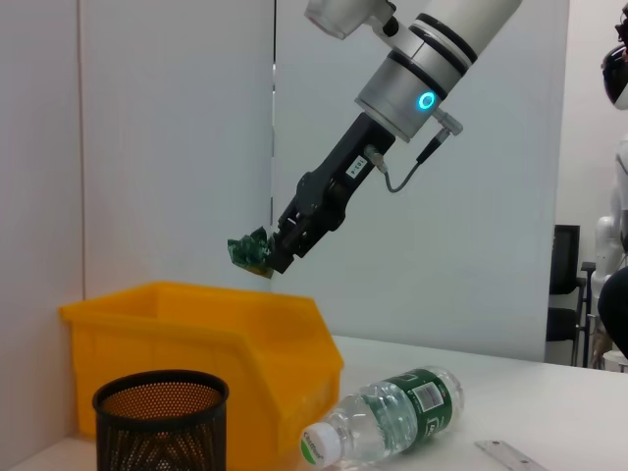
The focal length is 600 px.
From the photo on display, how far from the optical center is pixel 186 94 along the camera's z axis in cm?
68.4

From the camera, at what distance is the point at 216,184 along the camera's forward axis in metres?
0.761

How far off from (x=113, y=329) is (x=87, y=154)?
0.526ft

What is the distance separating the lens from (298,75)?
2.896 ft

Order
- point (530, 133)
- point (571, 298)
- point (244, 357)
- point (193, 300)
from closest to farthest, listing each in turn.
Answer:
point (244, 357) < point (193, 300) < point (530, 133) < point (571, 298)

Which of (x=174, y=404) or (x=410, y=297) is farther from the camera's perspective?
(x=410, y=297)

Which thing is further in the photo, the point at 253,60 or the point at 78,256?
the point at 253,60

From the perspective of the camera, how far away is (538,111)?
778 millimetres

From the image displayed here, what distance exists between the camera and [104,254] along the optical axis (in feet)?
1.867

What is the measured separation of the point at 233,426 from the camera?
0.473m

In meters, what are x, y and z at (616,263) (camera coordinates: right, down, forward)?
(1.160, 0.097, 2.265)

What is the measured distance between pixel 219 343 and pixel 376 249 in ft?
1.472

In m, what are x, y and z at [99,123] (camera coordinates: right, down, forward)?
(-0.190, -0.105, 0.552)

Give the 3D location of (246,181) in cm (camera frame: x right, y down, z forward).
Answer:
(-8.5, -8.0, 84.1)

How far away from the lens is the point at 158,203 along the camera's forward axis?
0.646 metres

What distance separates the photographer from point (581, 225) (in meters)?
2.760

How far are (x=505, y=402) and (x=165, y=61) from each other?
1.696ft

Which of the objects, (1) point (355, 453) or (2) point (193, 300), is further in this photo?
(2) point (193, 300)

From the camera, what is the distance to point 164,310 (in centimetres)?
62.8

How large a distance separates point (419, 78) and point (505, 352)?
505 millimetres

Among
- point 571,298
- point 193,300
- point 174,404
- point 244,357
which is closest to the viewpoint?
point 174,404

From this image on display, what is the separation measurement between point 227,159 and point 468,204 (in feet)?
1.091

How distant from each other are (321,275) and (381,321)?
0.113m
